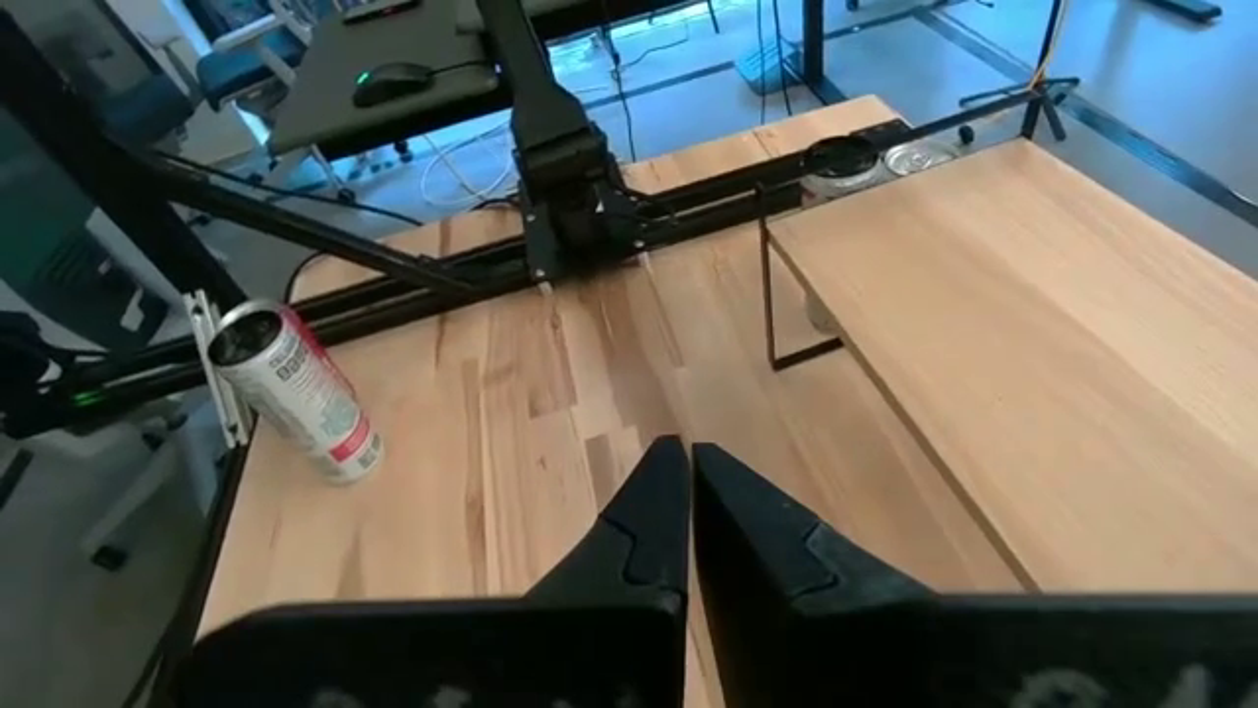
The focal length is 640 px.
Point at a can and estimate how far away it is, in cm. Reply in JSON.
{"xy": [268, 354], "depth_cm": 44.5}
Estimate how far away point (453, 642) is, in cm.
3.5
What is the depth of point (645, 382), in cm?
56.2
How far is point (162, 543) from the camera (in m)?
1.65
